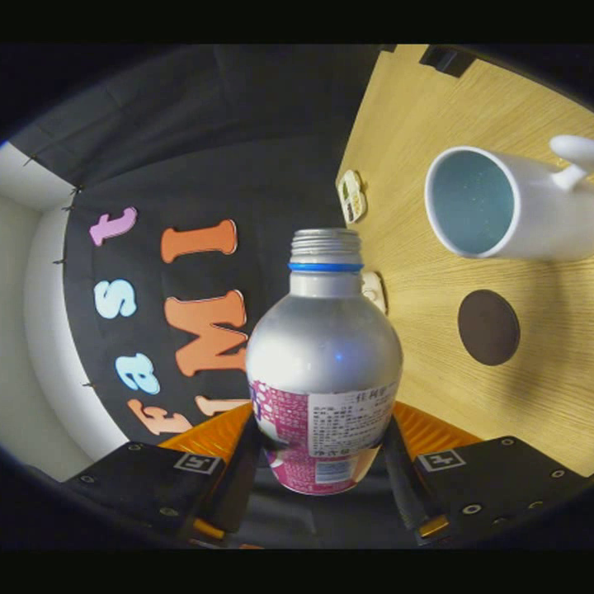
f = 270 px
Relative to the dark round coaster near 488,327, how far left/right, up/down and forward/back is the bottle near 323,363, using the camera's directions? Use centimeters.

left by 15.0, then down by 0.1, then back by 11.4

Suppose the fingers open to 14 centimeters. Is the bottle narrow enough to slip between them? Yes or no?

Yes

